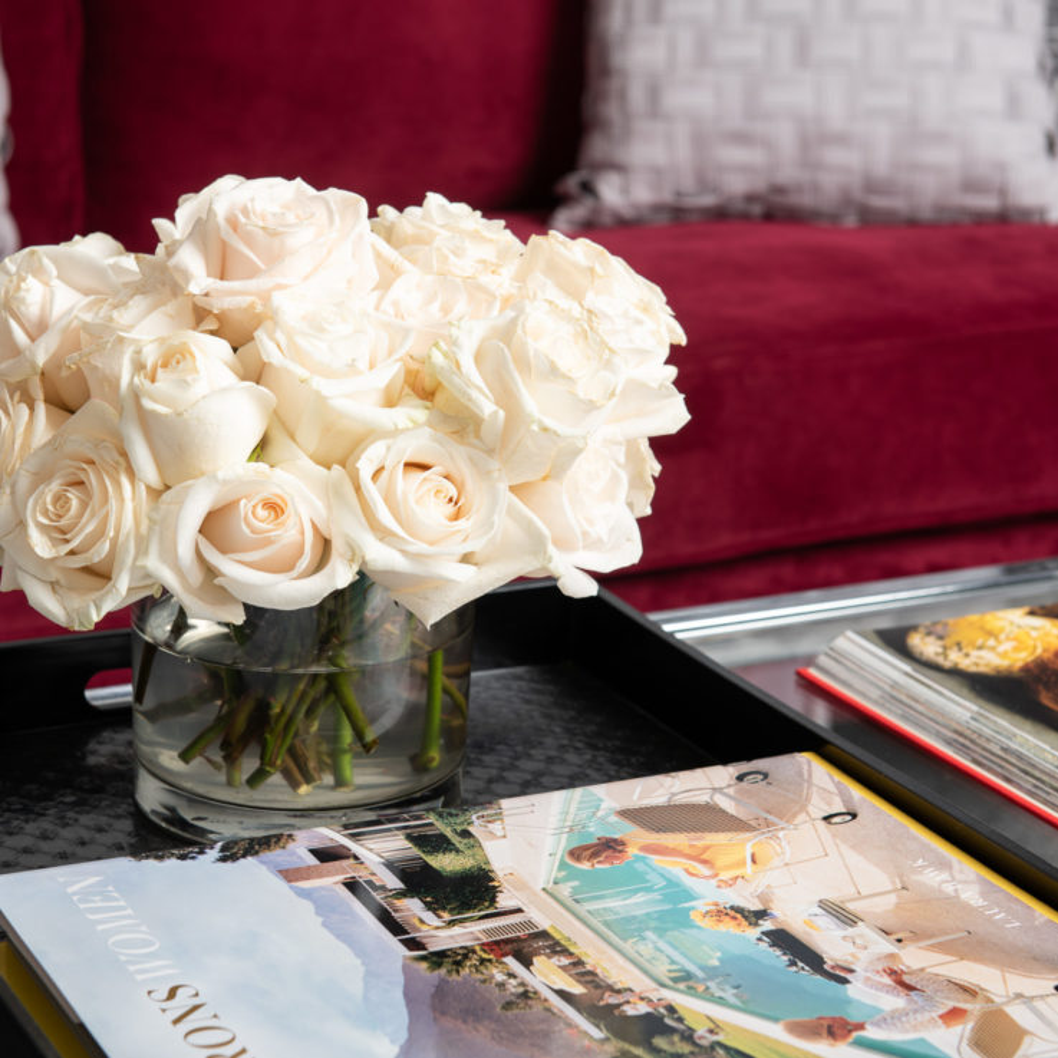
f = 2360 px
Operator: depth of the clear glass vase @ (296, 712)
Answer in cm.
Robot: 102.8 centimetres
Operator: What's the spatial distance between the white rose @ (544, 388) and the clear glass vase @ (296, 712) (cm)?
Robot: 18.4 centimetres
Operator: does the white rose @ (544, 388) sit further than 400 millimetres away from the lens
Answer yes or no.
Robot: yes
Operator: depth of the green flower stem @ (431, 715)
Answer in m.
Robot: 1.072 metres
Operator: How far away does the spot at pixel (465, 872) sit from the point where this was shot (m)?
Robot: 0.984 metres
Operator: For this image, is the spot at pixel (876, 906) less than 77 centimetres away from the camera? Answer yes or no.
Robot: no
